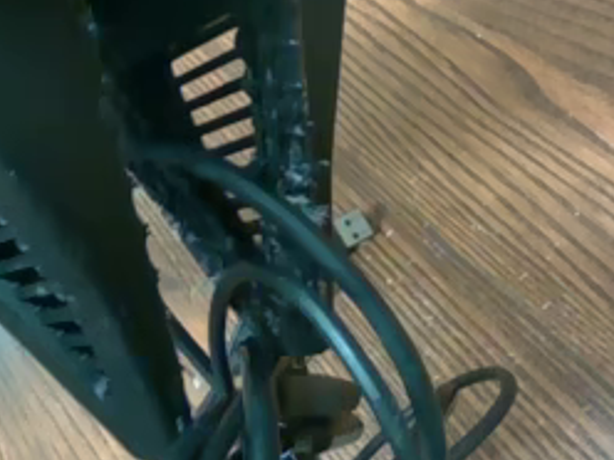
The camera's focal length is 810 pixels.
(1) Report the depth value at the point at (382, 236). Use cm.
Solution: Maybe 32 centimetres.
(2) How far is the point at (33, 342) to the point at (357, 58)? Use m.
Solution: They're about 0.27 metres apart.
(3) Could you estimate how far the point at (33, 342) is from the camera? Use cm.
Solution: Looks like 12 centimetres.
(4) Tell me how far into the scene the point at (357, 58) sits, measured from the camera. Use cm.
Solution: Roughly 36 centimetres from the viewpoint.
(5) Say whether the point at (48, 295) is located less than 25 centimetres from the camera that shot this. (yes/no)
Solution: Yes
